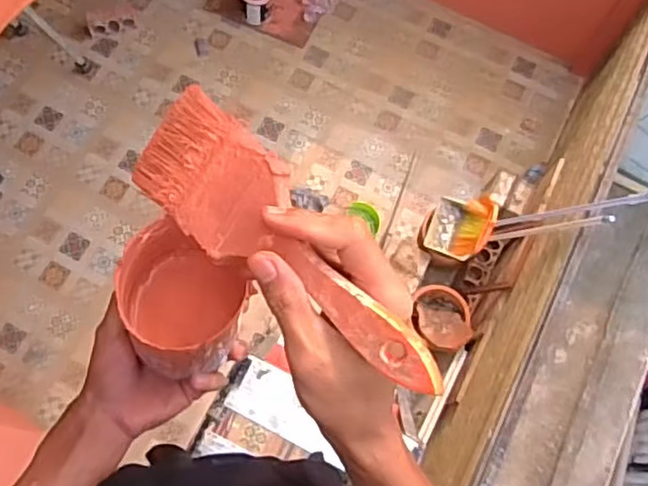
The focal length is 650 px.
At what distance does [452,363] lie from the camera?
2.67 meters

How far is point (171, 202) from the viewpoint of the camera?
0.35 metres

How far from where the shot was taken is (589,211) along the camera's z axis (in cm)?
216.1

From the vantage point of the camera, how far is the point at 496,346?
7.772 feet

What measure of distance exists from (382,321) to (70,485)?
0.30 metres

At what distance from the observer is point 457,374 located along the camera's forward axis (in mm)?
2662

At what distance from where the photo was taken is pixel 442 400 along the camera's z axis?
2552 mm

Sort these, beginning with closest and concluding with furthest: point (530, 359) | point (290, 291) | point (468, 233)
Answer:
point (290, 291) < point (530, 359) < point (468, 233)

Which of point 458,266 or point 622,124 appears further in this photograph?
point 458,266

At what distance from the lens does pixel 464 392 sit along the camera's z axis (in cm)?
248.3

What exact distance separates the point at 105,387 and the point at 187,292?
0.312 ft

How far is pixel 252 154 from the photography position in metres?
0.33

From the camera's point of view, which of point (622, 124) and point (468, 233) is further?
point (468, 233)

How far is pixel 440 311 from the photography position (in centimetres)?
276.9

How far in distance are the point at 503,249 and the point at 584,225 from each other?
744mm

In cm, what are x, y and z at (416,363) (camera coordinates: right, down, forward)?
(4.2, 5.5, 30.2)

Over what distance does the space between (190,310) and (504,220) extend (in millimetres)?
2416

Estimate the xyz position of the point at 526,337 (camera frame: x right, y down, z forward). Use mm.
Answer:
(651, 306, 2145)

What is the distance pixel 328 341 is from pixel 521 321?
2.05 metres

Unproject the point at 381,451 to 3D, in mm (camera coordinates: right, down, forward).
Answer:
(31, 112, 352)

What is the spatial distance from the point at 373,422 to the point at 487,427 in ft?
5.92

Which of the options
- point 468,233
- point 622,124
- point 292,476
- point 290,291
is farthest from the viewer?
point 468,233

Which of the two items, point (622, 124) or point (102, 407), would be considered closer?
point (102, 407)
